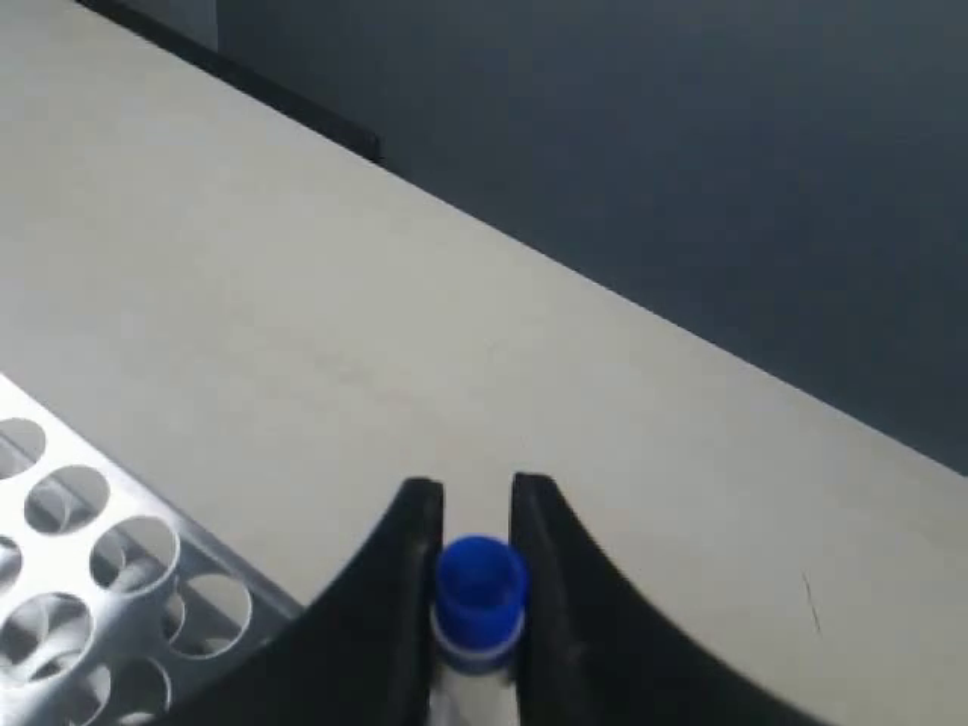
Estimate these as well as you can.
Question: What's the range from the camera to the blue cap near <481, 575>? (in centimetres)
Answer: 9.4 cm.

